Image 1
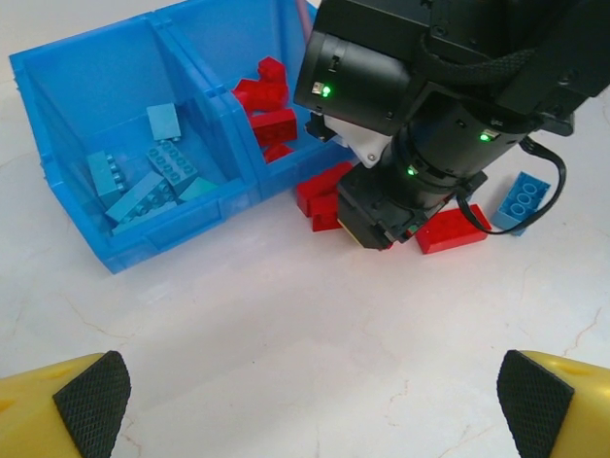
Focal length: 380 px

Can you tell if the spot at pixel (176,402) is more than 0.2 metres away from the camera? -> yes
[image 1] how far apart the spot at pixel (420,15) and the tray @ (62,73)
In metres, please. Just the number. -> 0.393
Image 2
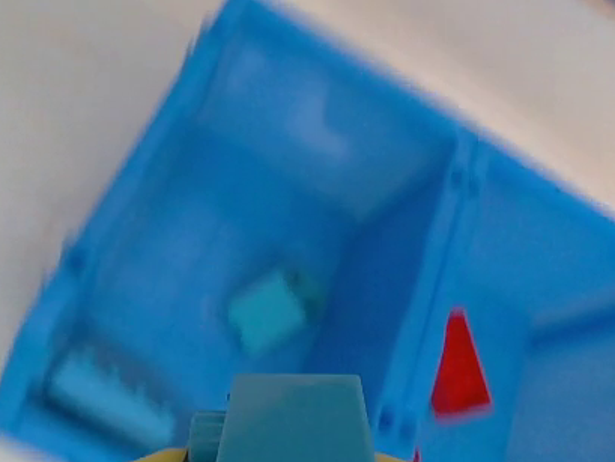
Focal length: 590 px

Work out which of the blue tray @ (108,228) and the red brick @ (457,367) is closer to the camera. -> blue tray
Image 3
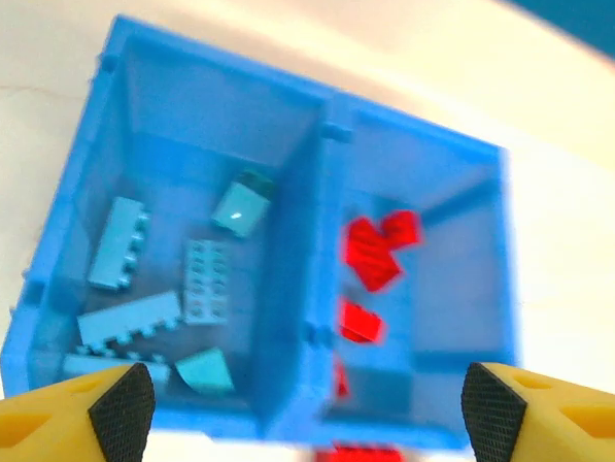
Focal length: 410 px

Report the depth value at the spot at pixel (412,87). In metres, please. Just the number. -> 0.480
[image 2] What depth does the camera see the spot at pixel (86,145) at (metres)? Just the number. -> 0.356
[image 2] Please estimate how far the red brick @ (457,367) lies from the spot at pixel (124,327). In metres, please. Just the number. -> 0.206
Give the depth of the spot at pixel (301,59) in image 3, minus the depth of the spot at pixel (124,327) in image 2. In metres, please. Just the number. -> 0.116
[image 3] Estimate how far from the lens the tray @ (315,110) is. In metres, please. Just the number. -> 0.291
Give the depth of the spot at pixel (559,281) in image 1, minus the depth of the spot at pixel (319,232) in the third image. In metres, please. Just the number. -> 0.095
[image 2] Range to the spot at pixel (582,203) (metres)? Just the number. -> 0.345
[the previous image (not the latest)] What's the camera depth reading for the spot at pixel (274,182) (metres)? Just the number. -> 0.394
